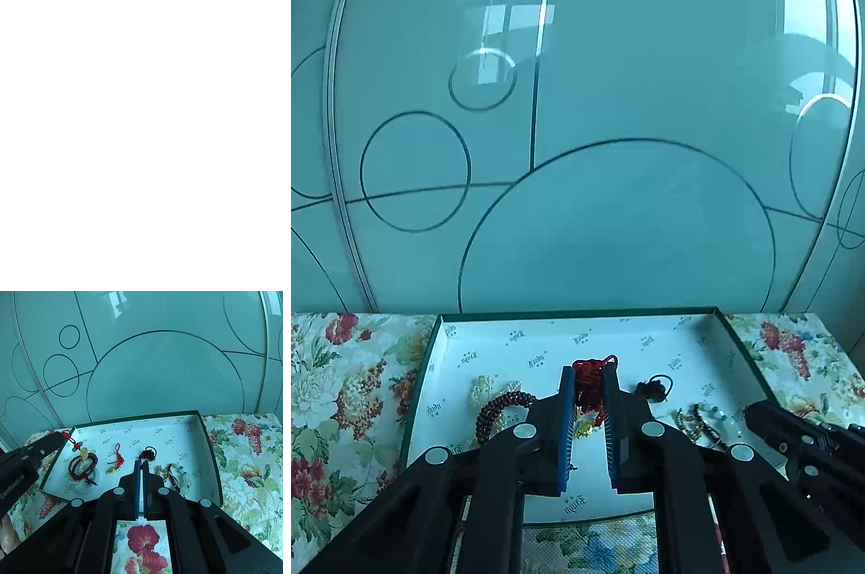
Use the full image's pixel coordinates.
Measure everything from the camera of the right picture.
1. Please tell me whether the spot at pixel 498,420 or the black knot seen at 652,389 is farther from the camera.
The black knot seen at 652,389.
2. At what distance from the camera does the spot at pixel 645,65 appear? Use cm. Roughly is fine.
23 centimeters.
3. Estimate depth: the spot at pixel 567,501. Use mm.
176 millimeters.
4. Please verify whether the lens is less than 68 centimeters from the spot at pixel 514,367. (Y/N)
Y.
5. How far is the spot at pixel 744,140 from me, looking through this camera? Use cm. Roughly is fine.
28 centimeters.
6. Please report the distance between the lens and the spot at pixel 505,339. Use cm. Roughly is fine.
31 centimeters.
